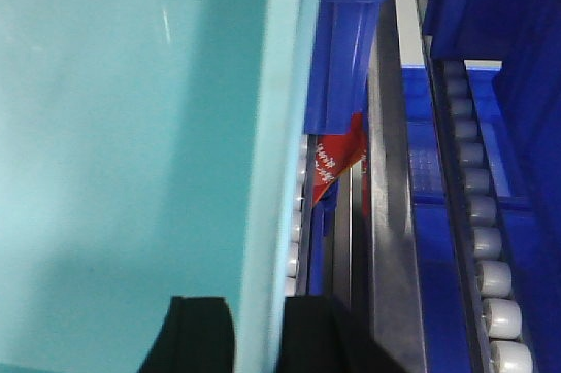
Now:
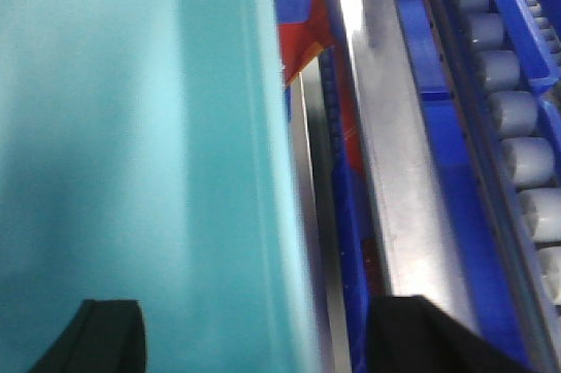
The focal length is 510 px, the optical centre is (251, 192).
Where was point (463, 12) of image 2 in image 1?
[462, 166]
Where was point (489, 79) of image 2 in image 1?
[473, 216]
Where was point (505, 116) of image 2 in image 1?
[480, 243]
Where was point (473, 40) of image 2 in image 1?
[467, 186]
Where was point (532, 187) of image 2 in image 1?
[493, 296]
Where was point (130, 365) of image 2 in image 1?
on the gripper
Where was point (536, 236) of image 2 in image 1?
[490, 327]
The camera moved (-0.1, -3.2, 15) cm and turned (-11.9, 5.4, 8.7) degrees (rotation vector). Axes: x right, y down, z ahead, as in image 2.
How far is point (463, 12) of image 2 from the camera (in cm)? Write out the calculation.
Same point in image 1: (462, 166)
Lens distortion: small
Without the rotation = (462, 166) rotated by (11.9, -5.4, -8.7) degrees = (400, 31)
Parallax in x = 400 - 463 = -63 px
Pixels from centre = 400 - 251 = 149 px
Depth = (focal length × move right - pixels from centre × move ahead) / parallax = (510 × (-0.1) - 149 × 15) / (-63) = (-51 - 2235) / (-63) = -2286 / (-63) = 36.3 cm
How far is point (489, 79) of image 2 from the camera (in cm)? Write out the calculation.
Same point in image 1: (473, 216)
Lens distortion: small
Without the rotation = (473, 216) rotated by (11.9, -5.4, -8.7) degrees = (414, 81)
Parallax in x = 414 - 489 = -75 px
Pixels from centre = 414 - 251 = 163 px
Depth = (focal length × move right - pixels from centre × move ahead) / parallax = (510 × (-0.1) - 163 × 15) / (-75) = (-51 - 2445) / (-75) = -2496 / (-75) = 33.3 cm
